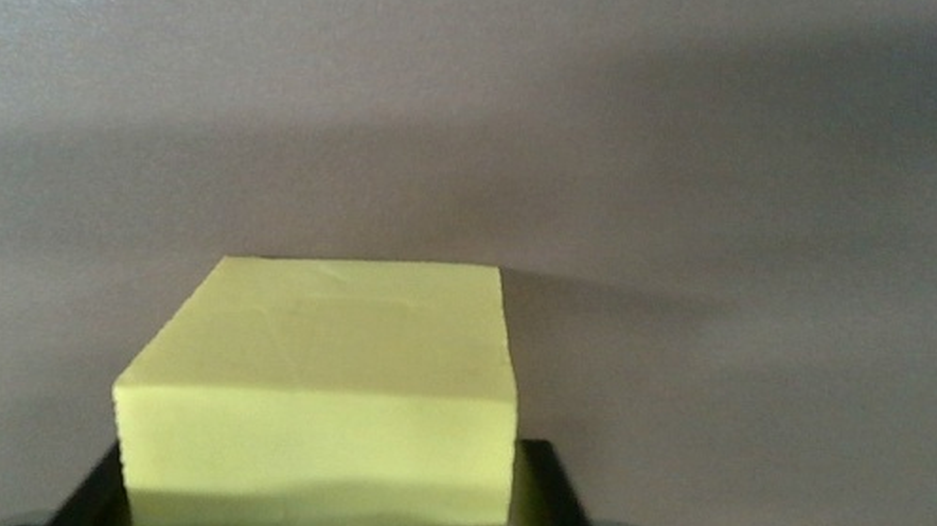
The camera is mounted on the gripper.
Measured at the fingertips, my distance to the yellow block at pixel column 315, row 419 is 2 in.
